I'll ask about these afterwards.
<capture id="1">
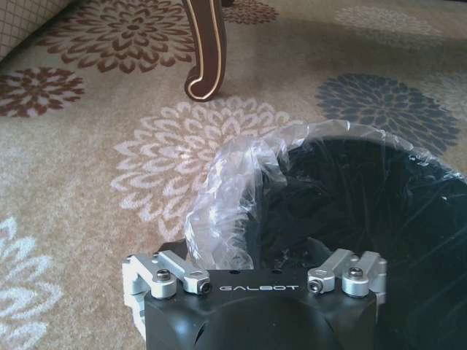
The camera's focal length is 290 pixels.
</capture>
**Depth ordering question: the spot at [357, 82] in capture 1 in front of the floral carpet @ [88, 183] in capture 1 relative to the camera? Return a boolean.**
false

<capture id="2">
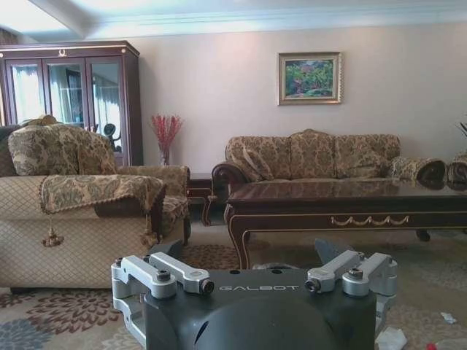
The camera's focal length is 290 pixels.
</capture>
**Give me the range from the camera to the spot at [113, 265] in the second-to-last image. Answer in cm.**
About 42.5 centimeters.

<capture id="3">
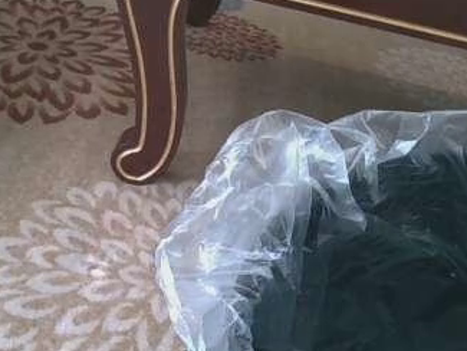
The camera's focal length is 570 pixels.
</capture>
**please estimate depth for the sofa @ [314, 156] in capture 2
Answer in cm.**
I'd say 339.6 centimeters.

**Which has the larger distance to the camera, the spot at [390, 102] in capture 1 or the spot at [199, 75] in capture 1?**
The spot at [390, 102] in capture 1 is further away.

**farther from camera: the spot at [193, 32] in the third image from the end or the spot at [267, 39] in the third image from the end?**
The spot at [267, 39] in the third image from the end is more distant.

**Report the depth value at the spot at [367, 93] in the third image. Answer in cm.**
Its depth is about 132.3 centimeters.

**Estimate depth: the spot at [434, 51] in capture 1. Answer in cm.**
Somewhere near 106.1 centimeters.

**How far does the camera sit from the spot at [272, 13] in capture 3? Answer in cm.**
I'd estimate 161.2 centimeters.

